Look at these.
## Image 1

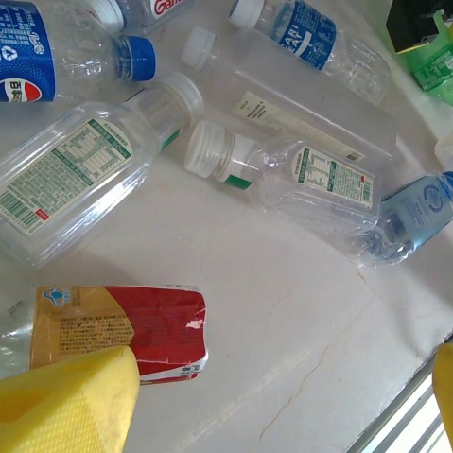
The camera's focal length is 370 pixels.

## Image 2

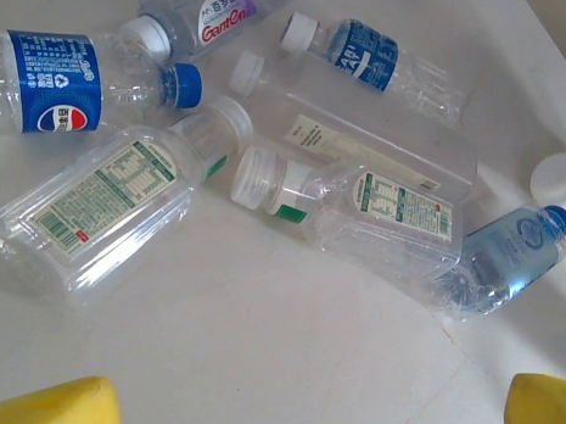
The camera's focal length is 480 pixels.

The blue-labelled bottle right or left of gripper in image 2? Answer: Right
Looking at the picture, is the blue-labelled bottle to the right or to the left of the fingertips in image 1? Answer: Left
